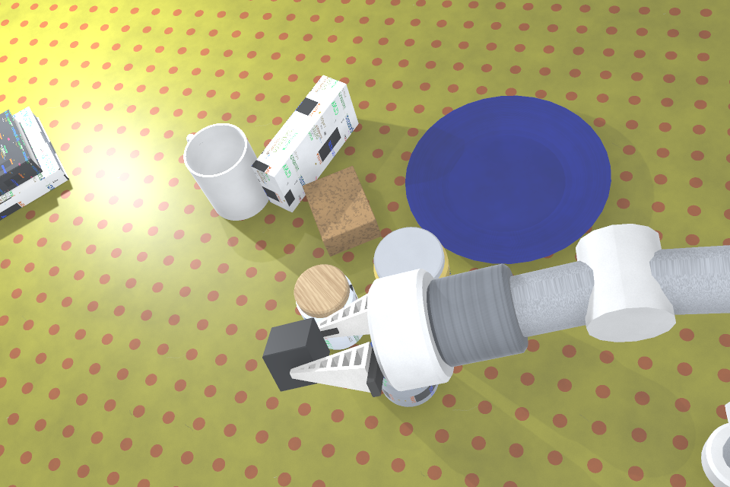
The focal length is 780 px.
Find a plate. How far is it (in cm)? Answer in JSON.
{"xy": [508, 179], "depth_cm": 103.5}
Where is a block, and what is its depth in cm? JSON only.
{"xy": [293, 351], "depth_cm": 54.4}
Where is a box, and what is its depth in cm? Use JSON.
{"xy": [341, 211], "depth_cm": 101.4}
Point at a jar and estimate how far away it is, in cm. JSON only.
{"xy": [325, 298], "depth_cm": 87.9}
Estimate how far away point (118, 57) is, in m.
1.306
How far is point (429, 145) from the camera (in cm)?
107.1
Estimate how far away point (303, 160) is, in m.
1.047
